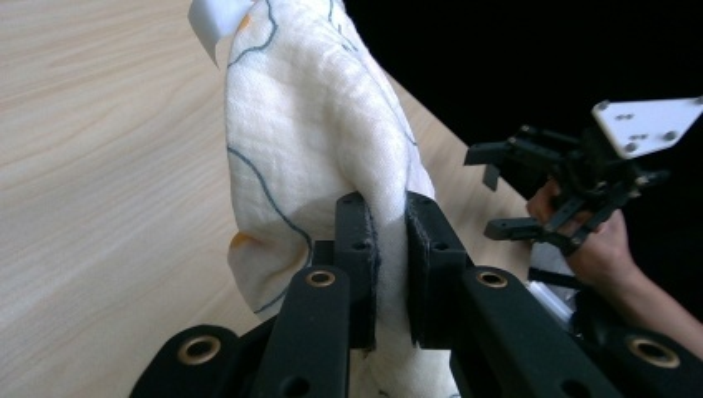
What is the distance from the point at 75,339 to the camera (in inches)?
7.13

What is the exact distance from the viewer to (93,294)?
0.194 metres

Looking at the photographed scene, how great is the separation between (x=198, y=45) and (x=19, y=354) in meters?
0.266

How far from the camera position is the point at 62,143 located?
22.4 cm

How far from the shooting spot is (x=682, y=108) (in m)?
0.271

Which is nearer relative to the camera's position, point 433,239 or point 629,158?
point 433,239

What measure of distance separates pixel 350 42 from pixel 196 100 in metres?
0.219

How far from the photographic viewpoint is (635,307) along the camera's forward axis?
0.354 metres

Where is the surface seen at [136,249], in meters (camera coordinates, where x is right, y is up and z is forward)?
(-0.130, -0.030, 0.216)

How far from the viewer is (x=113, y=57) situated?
27.5 cm

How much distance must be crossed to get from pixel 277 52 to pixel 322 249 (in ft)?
0.212

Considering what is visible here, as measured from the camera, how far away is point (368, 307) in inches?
3.25

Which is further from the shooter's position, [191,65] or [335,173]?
[191,65]

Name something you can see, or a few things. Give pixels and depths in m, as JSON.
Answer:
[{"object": "white cloth", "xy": [307, 131], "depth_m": 0.113}]

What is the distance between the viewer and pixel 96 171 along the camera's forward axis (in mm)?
227

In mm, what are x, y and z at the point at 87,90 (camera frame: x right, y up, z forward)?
(-186, 76, 251)

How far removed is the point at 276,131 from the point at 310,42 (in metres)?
0.029

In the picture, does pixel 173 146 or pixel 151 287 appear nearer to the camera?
pixel 151 287
